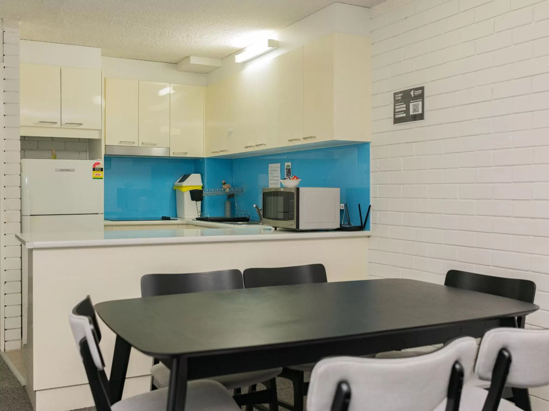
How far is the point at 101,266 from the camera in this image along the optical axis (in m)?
3.18

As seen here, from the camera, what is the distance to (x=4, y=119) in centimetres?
446

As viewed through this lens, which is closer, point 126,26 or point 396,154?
point 396,154

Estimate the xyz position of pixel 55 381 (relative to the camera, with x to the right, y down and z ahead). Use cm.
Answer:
(-123, 99, 309)

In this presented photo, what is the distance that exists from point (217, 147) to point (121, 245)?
8.98 ft

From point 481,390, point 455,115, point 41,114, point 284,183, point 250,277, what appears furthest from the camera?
point 41,114

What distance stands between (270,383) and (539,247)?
1633 mm

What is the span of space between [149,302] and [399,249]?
2193 mm

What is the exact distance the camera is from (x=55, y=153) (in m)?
5.54

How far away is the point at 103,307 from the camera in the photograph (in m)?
2.17

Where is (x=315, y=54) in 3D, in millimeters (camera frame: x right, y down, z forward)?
(312, -1164, 4207)

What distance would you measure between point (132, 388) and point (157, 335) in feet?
5.99

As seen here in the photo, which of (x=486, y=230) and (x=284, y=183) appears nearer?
(x=486, y=230)

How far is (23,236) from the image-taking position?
3.30m

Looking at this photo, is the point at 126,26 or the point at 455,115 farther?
the point at 126,26

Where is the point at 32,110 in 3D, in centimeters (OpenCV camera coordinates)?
(-225, -89, 509)

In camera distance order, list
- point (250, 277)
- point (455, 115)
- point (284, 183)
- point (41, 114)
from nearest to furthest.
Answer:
1. point (250, 277)
2. point (455, 115)
3. point (284, 183)
4. point (41, 114)

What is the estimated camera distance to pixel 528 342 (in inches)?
65.2

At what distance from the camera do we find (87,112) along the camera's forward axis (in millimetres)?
5340

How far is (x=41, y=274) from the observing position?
3025 millimetres

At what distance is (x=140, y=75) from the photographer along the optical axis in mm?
5914

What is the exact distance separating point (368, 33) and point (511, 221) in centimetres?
188

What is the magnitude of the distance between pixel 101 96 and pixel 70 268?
2.76 metres
